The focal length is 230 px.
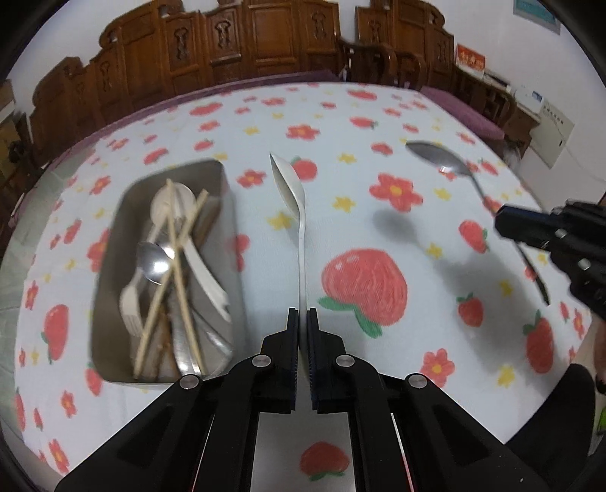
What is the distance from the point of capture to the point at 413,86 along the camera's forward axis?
1.995 ft

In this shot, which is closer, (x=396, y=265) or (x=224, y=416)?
(x=224, y=416)

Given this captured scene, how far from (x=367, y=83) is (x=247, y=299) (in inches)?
37.08

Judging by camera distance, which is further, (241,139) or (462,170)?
(241,139)

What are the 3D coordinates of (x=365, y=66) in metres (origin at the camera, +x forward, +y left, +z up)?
(0.669, -0.251, 0.761)

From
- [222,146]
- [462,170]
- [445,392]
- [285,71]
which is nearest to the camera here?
[462,170]

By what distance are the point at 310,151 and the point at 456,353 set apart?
0.30m

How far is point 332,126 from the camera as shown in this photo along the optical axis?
0.35 m

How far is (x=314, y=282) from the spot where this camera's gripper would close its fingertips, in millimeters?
72

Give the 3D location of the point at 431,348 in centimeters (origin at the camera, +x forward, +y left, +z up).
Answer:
(16.6, -11.0, -7.8)

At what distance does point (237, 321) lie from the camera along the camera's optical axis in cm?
16.0

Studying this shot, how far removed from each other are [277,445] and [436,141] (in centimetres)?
50.3

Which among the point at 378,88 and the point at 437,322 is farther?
the point at 378,88

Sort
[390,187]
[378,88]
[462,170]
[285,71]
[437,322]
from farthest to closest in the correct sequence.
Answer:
[285,71] → [378,88] → [390,187] → [437,322] → [462,170]

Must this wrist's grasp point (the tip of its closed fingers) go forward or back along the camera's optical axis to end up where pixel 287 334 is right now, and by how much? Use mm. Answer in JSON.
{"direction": "back", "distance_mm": 31}

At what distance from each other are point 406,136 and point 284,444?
18.32 inches

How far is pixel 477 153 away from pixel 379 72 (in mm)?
515

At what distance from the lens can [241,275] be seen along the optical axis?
0.666 ft

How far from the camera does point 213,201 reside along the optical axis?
9.78 inches

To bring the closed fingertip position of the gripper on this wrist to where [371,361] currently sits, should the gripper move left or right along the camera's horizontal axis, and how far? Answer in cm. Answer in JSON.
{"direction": "right", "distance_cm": 5.4}

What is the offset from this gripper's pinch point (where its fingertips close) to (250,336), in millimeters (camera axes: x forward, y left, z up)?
(44, 41, -28)

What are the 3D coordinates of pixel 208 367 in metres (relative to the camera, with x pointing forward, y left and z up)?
(0.159, 0.074, -0.087)

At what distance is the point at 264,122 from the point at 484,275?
409 millimetres

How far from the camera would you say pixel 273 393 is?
6.8 cm

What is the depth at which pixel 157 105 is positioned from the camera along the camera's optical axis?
80.6 cm

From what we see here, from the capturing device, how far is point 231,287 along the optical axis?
0.17 metres

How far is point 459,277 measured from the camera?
0.20 meters
